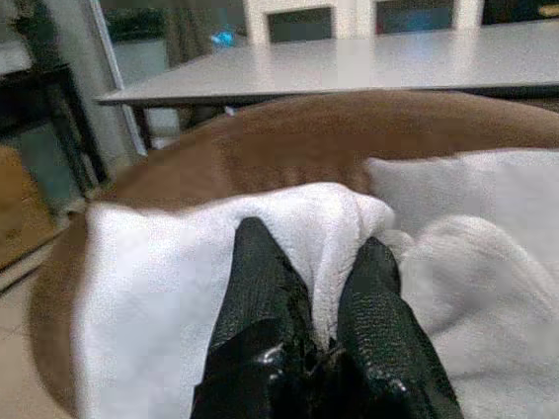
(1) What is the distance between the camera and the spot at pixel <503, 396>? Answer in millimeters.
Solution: Approximately 77mm.
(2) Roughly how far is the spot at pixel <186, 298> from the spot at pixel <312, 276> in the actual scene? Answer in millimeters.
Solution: Around 45mm.
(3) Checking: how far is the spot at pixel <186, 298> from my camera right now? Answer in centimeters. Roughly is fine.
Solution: Its depth is about 11cm.
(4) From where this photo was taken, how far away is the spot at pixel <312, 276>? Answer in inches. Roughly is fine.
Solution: It's roughly 3in from the lens.
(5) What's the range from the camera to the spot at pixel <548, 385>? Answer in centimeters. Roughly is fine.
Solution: It's about 7cm away.
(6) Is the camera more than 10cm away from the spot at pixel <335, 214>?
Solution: no
